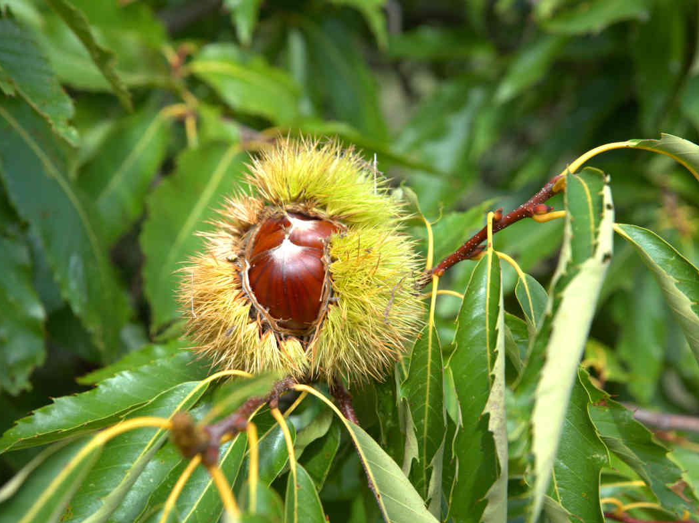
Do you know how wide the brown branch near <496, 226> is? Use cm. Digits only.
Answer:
0.4
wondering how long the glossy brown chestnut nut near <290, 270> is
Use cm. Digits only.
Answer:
3.1
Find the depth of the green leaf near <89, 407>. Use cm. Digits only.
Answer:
18.3
